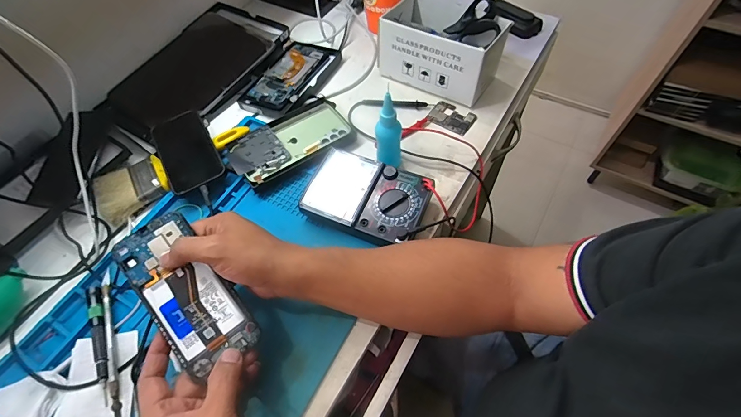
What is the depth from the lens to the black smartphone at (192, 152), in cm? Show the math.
Opposite edges: (171, 117), (201, 185)
Actual size parallel to the image plane: about 10.6 cm
Size in pixels = sqrt((201 - 171)^2 + (185 - 117)^2) = 74 px
Focal length: about 360 px
Distance from the camera = focal length * actual size / size in pixels = 360 * 10.6 / 74 = 51.6 cm
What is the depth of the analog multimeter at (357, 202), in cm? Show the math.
Opposite edges: (311, 179), (420, 222)
Actual size parallel to the image plane: about 15.1 cm
Size in pixels = sqrt((420 - 311)^2 + (222 - 179)^2) = 117 px
Distance from the camera = focal length * actual size / size in pixels = 360 * 15.1 / 117 = 46.5 cm
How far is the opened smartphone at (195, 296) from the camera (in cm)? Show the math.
Opposite edges: (156, 218), (242, 351)
Actual size parallel to the image plane: about 15.6 cm
Size in pixels = sqrt((242 - 156)^2 + (351 - 218)^2) = 158 px
Distance from the camera = focal length * actual size / size in pixels = 360 * 15.6 / 158 = 35.5 cm
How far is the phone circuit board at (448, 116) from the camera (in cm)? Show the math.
Opposite edges: (431, 108), (471, 126)
Actual size parallel to the image plane: about 6.8 cm
Size in pixels = sqrt((471 - 431)^2 + (126 - 108)^2) = 44 px
Distance from the camera = focal length * actual size / size in pixels = 360 * 6.8 / 44 = 55.6 cm
